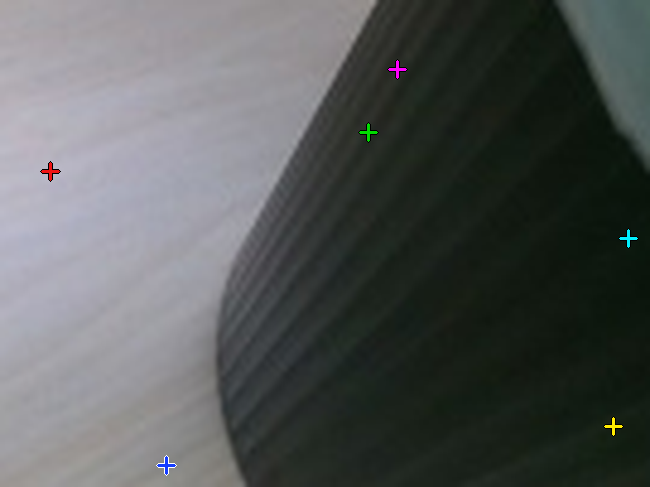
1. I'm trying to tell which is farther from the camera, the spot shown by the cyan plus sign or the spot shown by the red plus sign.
spot shown by the red plus sign
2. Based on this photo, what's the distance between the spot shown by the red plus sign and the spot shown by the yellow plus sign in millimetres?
224
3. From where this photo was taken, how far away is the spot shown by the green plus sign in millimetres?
225
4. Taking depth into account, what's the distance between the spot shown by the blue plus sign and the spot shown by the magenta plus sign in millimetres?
167
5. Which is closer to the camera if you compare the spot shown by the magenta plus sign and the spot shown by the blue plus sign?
spot shown by the magenta plus sign
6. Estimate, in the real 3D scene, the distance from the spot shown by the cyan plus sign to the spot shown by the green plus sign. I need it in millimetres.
72
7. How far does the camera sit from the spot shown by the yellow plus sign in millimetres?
193
